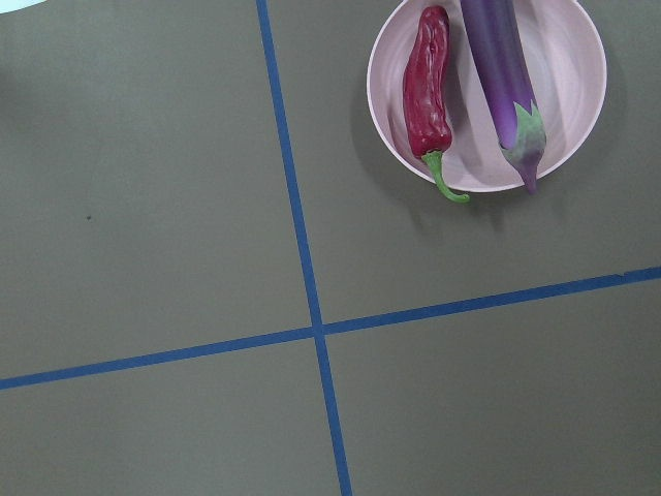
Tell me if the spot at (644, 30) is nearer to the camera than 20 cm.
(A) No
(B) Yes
(A)
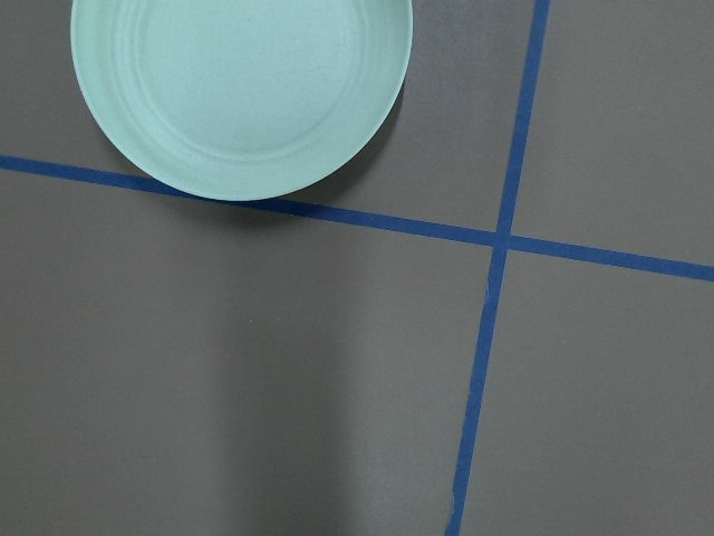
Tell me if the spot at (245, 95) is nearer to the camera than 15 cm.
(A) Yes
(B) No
(B)
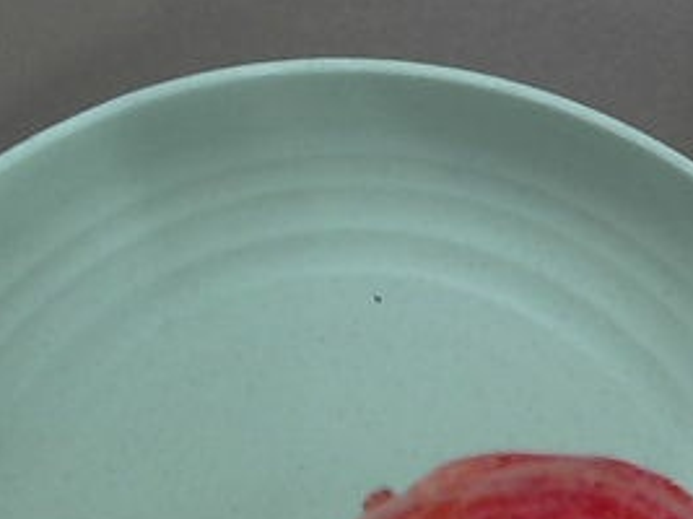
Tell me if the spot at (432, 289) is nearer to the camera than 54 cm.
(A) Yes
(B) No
(A)
